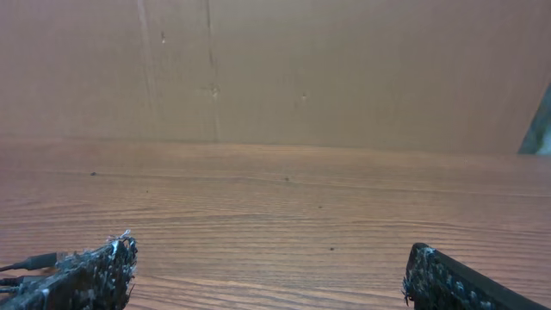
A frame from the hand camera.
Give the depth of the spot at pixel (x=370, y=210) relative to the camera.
0.413 m.
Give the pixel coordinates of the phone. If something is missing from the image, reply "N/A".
N/A
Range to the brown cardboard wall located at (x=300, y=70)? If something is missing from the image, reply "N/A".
0.574 m.
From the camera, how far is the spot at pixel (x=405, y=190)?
0.461 m.
